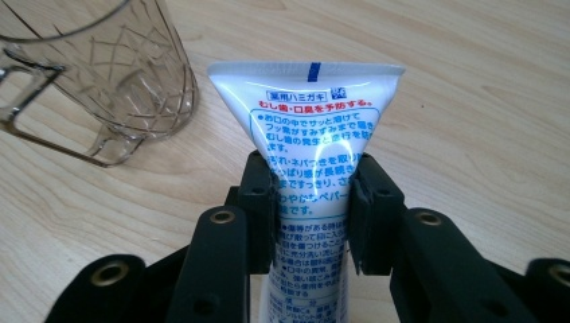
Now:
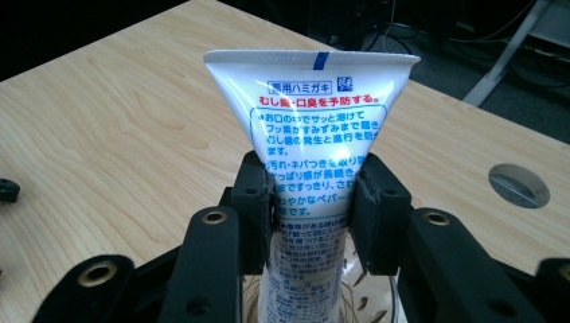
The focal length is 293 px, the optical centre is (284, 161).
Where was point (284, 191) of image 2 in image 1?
moved
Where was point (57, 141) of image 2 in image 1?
out of view
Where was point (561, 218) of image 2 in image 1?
out of view
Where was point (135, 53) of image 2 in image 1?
out of view
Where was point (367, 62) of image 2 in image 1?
moved
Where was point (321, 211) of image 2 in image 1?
moved
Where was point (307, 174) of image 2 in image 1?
moved
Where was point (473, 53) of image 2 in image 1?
out of view
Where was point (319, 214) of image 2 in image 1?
moved
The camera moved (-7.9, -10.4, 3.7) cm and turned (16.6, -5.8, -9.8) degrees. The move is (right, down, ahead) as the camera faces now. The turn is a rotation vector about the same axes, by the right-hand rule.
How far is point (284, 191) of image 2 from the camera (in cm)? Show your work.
Match in image 1: it moved, so can't triangulate
Depth by eye ≈ 8.8 cm
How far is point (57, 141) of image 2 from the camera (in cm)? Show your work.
Match in image 1: out of view, so can't triangulate
Depth by eye ≈ 30.7 cm
